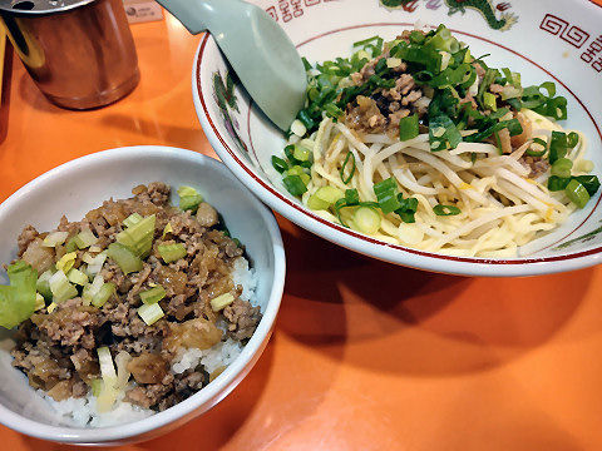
Width of the braised pork over rice at pixel column 131, row 300 please. I need it in centimetres. Roughly is fine.
~10 cm
What's the depth of the braised pork over rice at pixel column 131, row 300 in this frame in centimetres? Roughly is fine.
~24 cm
